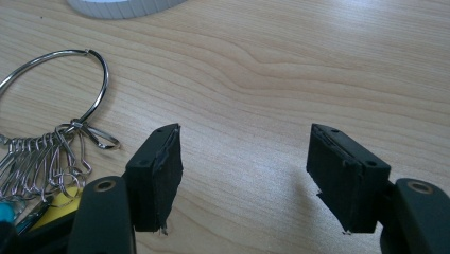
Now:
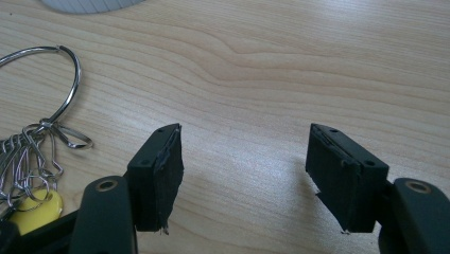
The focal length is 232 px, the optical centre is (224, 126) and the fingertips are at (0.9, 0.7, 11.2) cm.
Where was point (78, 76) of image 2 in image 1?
[107, 79]
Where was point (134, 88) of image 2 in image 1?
[159, 93]
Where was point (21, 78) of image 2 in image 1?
[51, 79]
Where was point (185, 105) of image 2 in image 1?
[209, 111]
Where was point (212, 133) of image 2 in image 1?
[236, 140]
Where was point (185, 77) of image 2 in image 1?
[209, 84]
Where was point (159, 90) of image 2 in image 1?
[184, 95]
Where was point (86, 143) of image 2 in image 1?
[114, 144]
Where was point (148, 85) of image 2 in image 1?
[173, 90]
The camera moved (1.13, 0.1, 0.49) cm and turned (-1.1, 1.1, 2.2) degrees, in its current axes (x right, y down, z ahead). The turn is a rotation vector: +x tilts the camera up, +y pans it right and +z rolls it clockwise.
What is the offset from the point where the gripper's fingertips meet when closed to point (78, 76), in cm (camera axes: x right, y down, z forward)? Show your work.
Match in image 1: (107, 79)
Lens distortion: small
Corrected for the turn = (107, 79) rotated by (1.1, -1.1, -2.2) degrees = (99, 79)
Parallax in x = 99 − 78 = 21 px
Pixels from centre = 99 − 224 = -125 px
Depth = (focal length × move right − pixels from centre × move ahead) ÷ parallax = (232 × 1.13 − (-125) × 0.49) ÷ 21 = (262.16 − (-61.25)) ÷ 21 = 323.41 ÷ 21 = 15.4 cm
Right of the camera = (x − centre x) × depth ÷ focal length = (78 − 224) × 15.4 ÷ 232 = -9.7 cm
Down from the camera = (y − centre y) × depth ÷ focal length = (76 − 126) × 15.4 ÷ 232 = -3.3 cm
From the fingertips = (right, down, depth) − fingertips = (-9.7, -3.3, 15.4) − (0.9, 0.7, 11.2) = (-10.6, -4.0, 4.2) cm
Would closing now pinch that exact spot? no
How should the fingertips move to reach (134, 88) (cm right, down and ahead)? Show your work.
Match in image 1: (159, 93)
Lens distortion: small
Corrected for the turn = (159, 93) rotated by (1.1, -1.1, -2.2) degrees = (153, 91)
Parallax in x = 153 − 134 = 19 px
Pixels from centre = 153 − 224 = -71 px
Depth = (focal length × move right − pixels from centre × move ahead) ÷ parallax = (232 × 1.13 − (-71) × 0.49) ÷ 19 = (262.16 − (-34.79)) ÷ 19 = 296.95 ÷ 19 = 15.6 cm
Right of the camera = (x − centre x) × depth ÷ focal length = (134 − 224) × 15.6 ÷ 232 = -6.1 cm
Down from the camera = (y − centre y) × depth ÷ focal length = (88 − 126) × 15.6 ÷ 232 = -2.6 cm
From the fingertips = (right, down, depth) − fingertips = (-6.1, -2.6, 15.6) − (0.9, 0.7, 11.2) = (-7.0, -3.3, 4.4) cm
Would closing now pinch that exact spot? no
